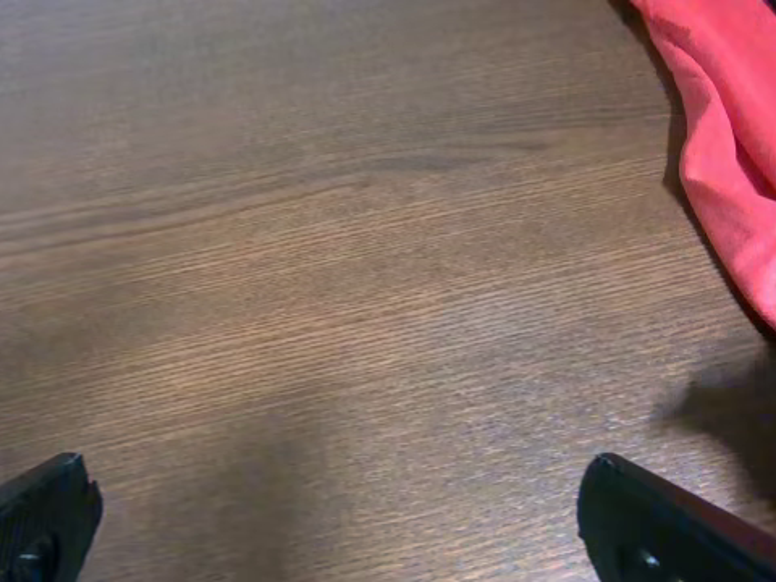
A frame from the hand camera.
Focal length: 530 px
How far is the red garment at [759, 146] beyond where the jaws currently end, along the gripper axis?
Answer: 18.4 cm forward.
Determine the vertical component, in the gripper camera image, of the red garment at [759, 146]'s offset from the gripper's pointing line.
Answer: Nudge it 3.0 cm up.
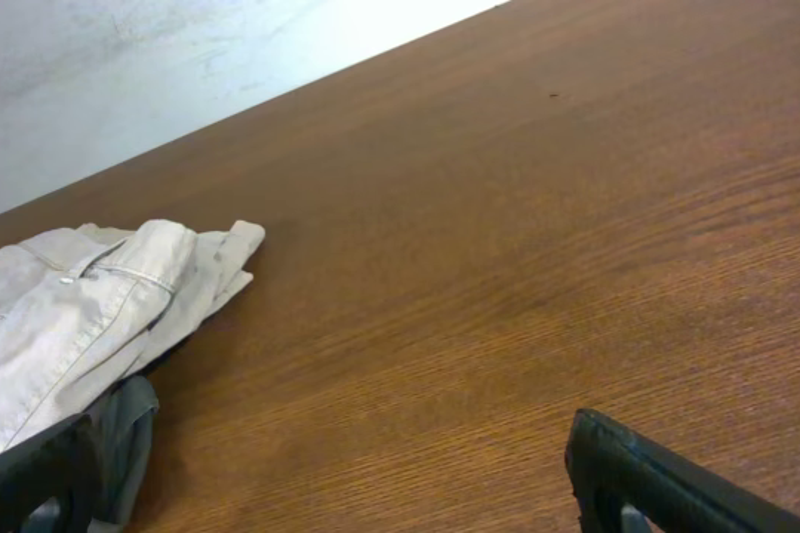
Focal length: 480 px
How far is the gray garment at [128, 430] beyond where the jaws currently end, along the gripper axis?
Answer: 12.7 cm forward.
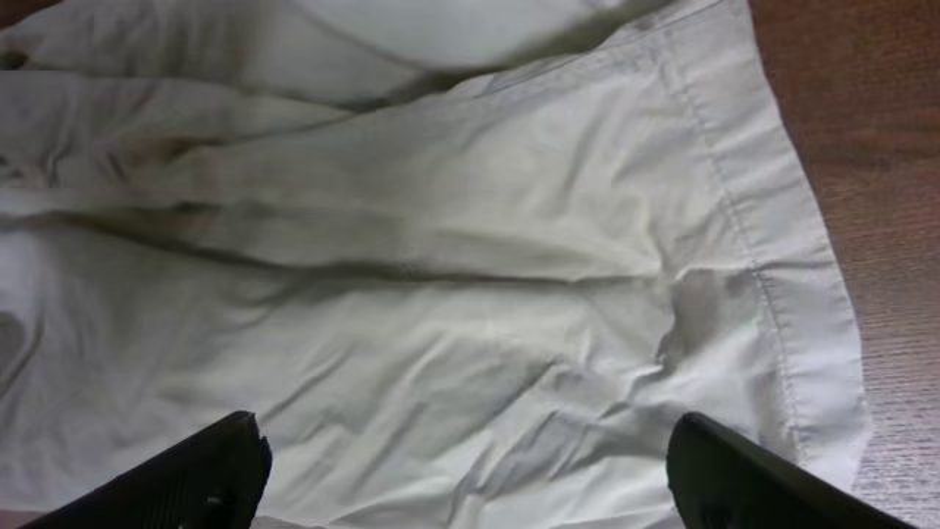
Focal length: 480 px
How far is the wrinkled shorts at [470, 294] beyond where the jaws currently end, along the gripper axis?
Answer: 13.9 cm forward.
